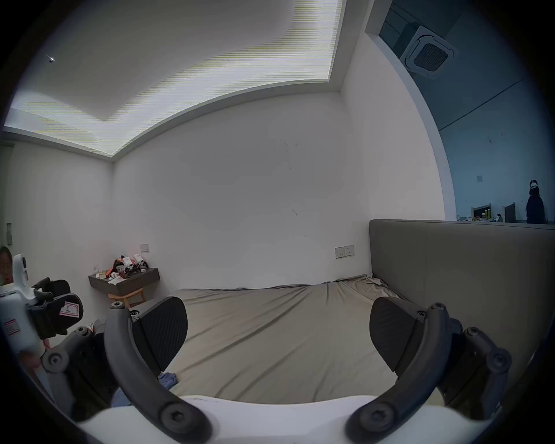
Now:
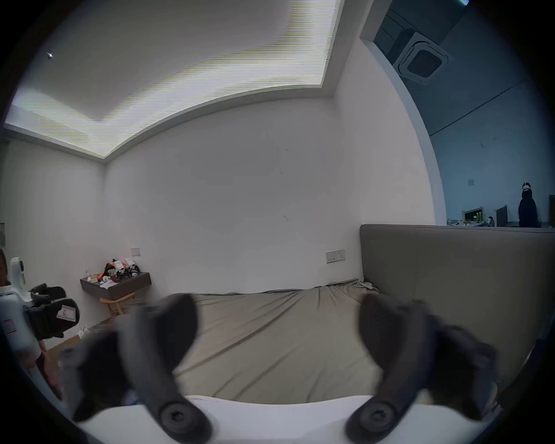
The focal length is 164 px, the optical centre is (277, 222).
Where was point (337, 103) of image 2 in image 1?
[343, 97]
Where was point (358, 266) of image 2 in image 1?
[367, 261]
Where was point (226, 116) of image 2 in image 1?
[232, 112]
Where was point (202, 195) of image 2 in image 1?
[210, 191]
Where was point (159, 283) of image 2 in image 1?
[168, 279]
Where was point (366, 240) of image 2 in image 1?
[375, 235]
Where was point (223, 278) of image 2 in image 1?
[231, 274]
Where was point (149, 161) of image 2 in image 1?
[156, 158]
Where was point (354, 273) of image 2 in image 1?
[363, 268]
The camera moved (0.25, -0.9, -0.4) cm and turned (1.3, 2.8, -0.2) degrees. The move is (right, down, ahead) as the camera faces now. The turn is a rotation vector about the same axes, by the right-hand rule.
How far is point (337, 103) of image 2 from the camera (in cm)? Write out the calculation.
Match in image 1: (343, 97)
Lens distortion: too large to triangulate
Estimated depth ≈ 131.7 cm
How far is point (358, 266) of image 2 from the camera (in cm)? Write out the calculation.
Match in image 1: (367, 261)
Lens distortion: too large to triangulate
Estimated depth ≈ 137.0 cm
